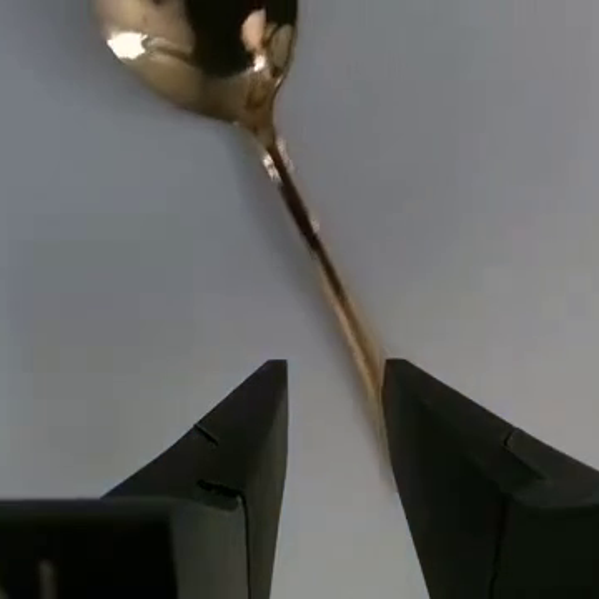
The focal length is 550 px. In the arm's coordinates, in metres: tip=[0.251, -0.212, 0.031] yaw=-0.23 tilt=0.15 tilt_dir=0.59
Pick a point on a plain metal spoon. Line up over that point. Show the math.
Plain metal spoon: at (265, 115)
Spot straight below the gripper: (323, 338)
Offset right in the picture ≈ -0.015 m
Offset up in the picture ≈ 0.055 m
Picture right, in the arm's axes = (cos(yaw), sin(yaw)) = (cos(-0.23), sin(-0.23)) = (0.974, -0.228)
Picture up, in the arm's axes = (-sin(yaw), cos(yaw)) = (0.228, 0.974)
Move = offset right · picture right + offset up · picture up = -0.015 · (0.974, -0.228) + 0.055 · (0.228, 0.974) = (-0.002, 0.057) m
Target = tip + move = (0.251, -0.212) + (-0.002, 0.057) = (0.249, -0.155) m
Distance to move = √((-0.002)² + 0.057²) = 0.057 m
Already lined up (within 0.02 m)? 0.057 ≥ 0.02, so no
